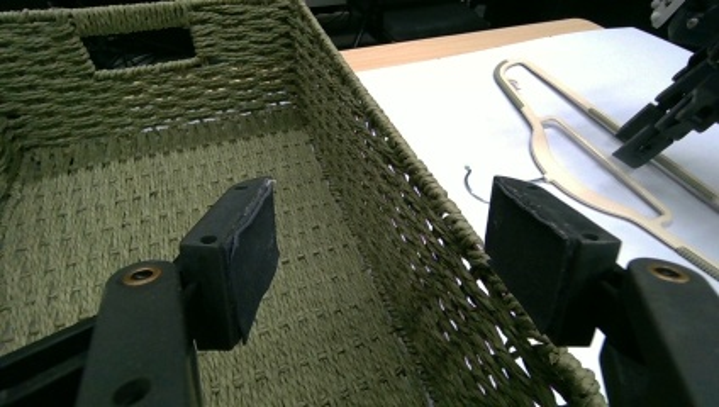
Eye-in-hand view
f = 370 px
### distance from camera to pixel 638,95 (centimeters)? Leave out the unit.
46.4

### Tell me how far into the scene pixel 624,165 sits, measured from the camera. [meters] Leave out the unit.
0.368

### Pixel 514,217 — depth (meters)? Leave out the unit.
0.093

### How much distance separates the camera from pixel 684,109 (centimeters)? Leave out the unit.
27.9

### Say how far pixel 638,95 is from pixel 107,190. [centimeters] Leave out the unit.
60.0

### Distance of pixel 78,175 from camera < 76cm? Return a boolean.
true

